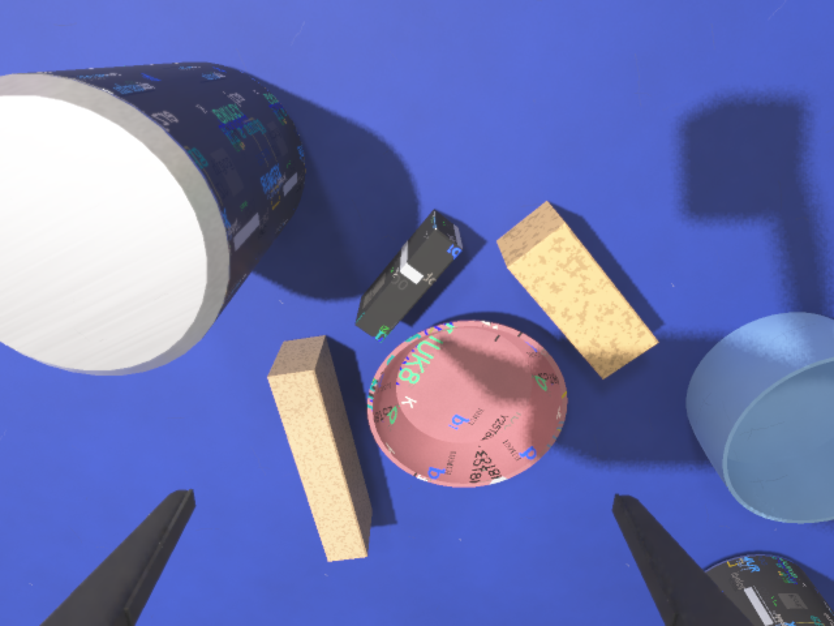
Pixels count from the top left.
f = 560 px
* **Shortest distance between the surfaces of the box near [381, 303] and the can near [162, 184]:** 0.045 m
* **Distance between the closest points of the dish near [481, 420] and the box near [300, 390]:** 0.015 m
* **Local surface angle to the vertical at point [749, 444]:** 90°
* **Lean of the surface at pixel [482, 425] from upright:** 90°
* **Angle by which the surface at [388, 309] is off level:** 0°
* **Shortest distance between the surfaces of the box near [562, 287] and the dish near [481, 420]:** 0.012 m
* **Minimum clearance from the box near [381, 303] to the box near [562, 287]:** 0.018 m
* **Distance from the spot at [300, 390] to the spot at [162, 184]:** 0.130 m
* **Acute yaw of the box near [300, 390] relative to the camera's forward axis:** 10°
